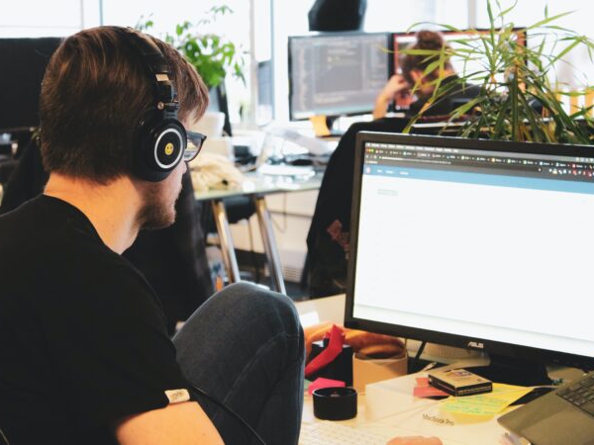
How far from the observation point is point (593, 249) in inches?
57.3

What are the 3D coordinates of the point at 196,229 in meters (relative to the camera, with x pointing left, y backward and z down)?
(0.32, -3.12, 0.02)

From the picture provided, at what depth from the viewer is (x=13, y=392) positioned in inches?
40.9

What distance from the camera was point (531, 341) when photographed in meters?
1.50

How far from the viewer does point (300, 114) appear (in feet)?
14.9

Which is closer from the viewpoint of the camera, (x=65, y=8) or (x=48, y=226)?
(x=48, y=226)

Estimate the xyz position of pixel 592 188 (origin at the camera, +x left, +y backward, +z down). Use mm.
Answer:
(-439, -1457, -51)

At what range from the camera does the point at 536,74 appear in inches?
66.0

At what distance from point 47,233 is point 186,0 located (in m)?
5.63

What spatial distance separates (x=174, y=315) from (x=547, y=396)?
195cm

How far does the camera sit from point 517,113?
1.69 metres

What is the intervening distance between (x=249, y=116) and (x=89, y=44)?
15.9ft

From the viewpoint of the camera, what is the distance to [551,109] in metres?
1.67

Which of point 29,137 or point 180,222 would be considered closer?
point 180,222

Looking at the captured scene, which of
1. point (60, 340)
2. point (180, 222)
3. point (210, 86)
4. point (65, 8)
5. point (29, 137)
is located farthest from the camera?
point (65, 8)

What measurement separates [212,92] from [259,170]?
60 cm

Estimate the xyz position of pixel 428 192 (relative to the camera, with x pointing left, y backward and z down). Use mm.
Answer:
(-209, -1565, -48)

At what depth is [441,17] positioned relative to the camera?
5539 millimetres

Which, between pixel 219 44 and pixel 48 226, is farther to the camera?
pixel 219 44

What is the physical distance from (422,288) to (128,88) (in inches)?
25.5

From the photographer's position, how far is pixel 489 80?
1703 mm

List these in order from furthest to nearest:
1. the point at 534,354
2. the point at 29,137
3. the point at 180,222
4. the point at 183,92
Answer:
the point at 29,137, the point at 180,222, the point at 534,354, the point at 183,92

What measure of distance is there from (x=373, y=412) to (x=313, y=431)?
108 mm
